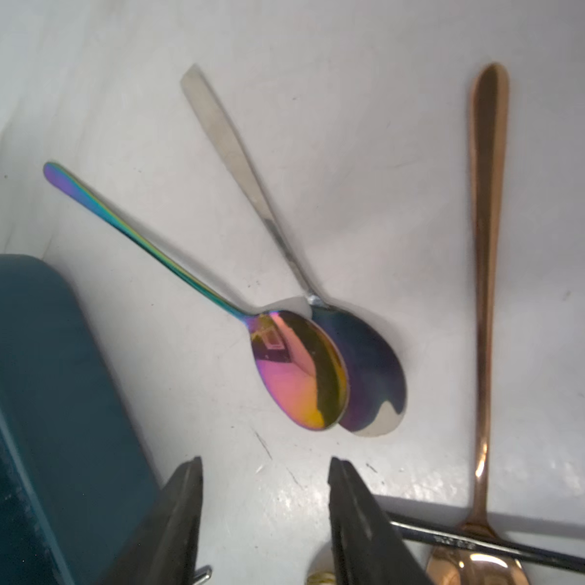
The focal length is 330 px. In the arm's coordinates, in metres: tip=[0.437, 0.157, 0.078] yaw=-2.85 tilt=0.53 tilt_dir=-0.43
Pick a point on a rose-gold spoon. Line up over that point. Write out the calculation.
Rose-gold spoon: at (485, 252)
Going straight down, the gripper lands at: (306, 416)
Error right in the image: about 0.059 m
Error up in the image: about 0.062 m
Image right, in the arm's axes = (cos(yaw), sin(yaw)) = (cos(-2.85), sin(-2.85)) = (-0.958, -0.287)
Image up, in the arm's axes = (-sin(yaw), cos(yaw)) = (0.287, -0.958)
Move = error right * image right + error up * image up = 0.059 * (-0.958, -0.287) + 0.062 * (0.287, -0.958) = (-0.039, -0.076) m
Goal = tip + move = (0.437, 0.157) + (-0.039, -0.076) = (0.398, 0.081) m
Distance to move = sqrt((-0.039)^2 + (-0.076)^2) = 0.085 m
Lined up already (within 0.02 m)? 0.085 >= 0.02, so no
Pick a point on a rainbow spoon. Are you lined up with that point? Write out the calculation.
Rainbow spoon: at (295, 377)
Going straight down, the gripper lands at: (306, 416)
Error right in the image: about -0.005 m
Error up in the image: about 0.014 m
Image right, in the arm's axes = (cos(yaw), sin(yaw)) = (cos(-2.85), sin(-2.85)) = (-0.958, -0.287)
Image up, in the arm's axes = (-sin(yaw), cos(yaw)) = (0.287, -0.958)
Move = error right * image right + error up * image up = -0.005 * (-0.958, -0.287) + 0.014 * (0.287, -0.958) = (0.009, -0.012) m
Goal = tip + move = (0.437, 0.157) + (0.009, -0.012) = (0.446, 0.145) m
Distance to move = sqrt(0.009^2 + (-0.012)^2) = 0.015 m
Lined up (within 0.02 m)? 0.015 < 0.02, so yes
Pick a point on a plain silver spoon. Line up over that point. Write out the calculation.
Plain silver spoon: at (371, 384)
Going straight down, the gripper lands at: (306, 416)
Error right in the image: about 0.024 m
Error up in the image: about 0.014 m
Image right, in the arm's axes = (cos(yaw), sin(yaw)) = (cos(-2.85), sin(-2.85)) = (-0.958, -0.287)
Image up, in the arm's axes = (-sin(yaw), cos(yaw)) = (0.287, -0.958)
Move = error right * image right + error up * image up = 0.024 * (-0.958, -0.287) + 0.014 * (0.287, -0.958) = (-0.019, -0.020) m
Goal = tip + move = (0.437, 0.157) + (-0.019, -0.020) = (0.418, 0.137) m
Distance to move = sqrt((-0.019)^2 + (-0.020)^2) = 0.028 m
Lined up already (within 0.02 m)? 0.028 >= 0.02, so no
